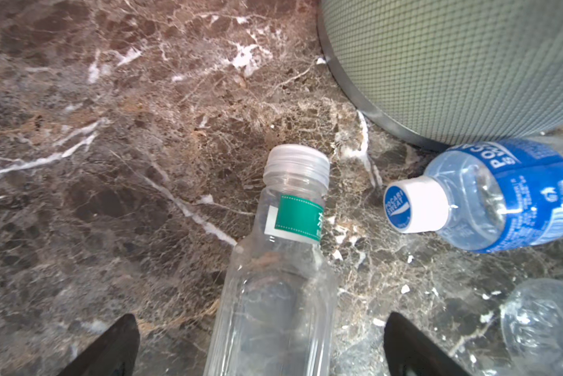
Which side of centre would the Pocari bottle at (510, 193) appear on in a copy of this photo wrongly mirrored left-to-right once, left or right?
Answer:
left
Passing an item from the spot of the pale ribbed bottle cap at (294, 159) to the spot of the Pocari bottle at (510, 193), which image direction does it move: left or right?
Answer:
right
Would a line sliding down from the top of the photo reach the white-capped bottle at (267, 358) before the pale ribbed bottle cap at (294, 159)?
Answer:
no
